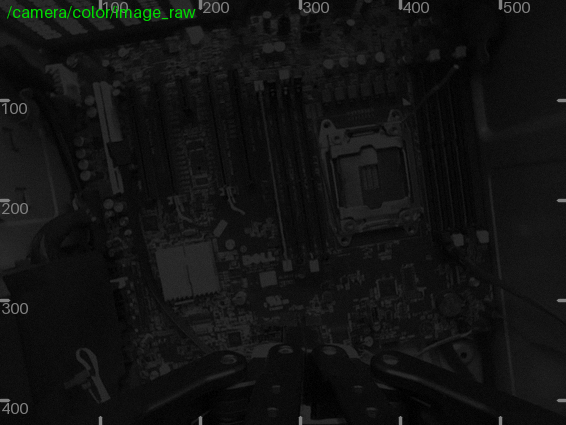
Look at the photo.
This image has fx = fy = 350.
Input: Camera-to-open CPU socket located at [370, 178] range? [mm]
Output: 285
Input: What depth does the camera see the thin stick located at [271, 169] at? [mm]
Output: 282
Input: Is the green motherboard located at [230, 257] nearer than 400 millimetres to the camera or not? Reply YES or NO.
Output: YES
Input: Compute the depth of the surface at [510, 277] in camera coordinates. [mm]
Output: 274
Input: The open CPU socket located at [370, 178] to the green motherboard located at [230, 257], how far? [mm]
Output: 132
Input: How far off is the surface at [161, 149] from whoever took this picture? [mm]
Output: 281
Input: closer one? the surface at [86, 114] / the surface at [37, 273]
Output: surface at [37, 273]
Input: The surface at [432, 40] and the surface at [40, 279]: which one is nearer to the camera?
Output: surface at [40, 279]
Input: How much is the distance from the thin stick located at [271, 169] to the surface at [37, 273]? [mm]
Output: 172
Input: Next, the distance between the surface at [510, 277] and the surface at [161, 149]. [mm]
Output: 297
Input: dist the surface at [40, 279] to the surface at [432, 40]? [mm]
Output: 326
